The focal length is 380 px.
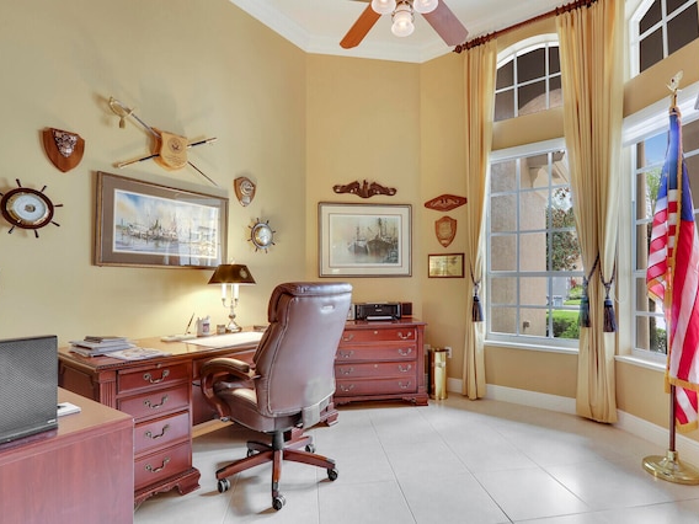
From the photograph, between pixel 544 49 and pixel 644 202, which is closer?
pixel 644 202

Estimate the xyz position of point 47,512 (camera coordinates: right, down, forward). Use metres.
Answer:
(-0.80, 0.66, 1.04)

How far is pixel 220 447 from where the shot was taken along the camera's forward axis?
9.42 ft

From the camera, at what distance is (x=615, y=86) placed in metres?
3.07

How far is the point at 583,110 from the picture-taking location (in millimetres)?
3264

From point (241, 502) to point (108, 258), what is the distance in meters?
1.71

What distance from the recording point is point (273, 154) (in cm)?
380

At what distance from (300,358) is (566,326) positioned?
2785mm

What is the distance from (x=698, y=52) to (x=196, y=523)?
416cm

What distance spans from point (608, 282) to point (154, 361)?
337 centimetres

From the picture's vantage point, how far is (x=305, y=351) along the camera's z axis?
2.14 meters

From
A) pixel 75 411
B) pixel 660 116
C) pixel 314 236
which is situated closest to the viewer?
pixel 75 411

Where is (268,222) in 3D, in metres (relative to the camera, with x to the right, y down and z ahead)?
(-0.77, -0.39, 3.73)

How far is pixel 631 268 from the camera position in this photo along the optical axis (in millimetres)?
3190

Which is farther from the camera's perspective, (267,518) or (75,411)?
(267,518)

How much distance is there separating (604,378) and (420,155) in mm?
2796

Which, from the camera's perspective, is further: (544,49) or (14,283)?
(544,49)

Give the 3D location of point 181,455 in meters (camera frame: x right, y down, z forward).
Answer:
(-0.99, 1.14, 2.29)

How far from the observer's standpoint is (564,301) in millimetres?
3642

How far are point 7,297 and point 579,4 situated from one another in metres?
4.71

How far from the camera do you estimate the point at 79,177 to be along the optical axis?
2428 millimetres

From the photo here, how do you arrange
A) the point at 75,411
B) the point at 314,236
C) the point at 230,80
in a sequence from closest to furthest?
the point at 75,411 < the point at 230,80 < the point at 314,236

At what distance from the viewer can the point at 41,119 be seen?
2.26 meters
